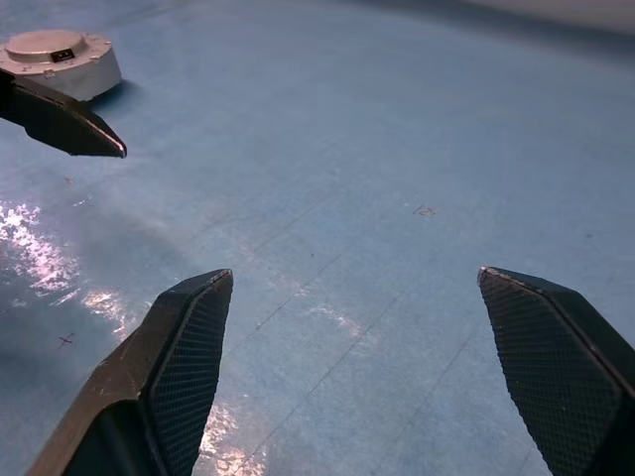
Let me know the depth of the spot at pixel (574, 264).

~21.8cm.

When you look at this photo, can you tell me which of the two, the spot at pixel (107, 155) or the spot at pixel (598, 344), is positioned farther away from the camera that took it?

The spot at pixel (107, 155).

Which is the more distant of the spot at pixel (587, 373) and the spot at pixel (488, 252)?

The spot at pixel (488, 252).

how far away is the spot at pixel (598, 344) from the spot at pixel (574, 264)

~18.3cm.

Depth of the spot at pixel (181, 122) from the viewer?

~32.2cm.

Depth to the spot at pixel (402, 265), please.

~21.2cm.

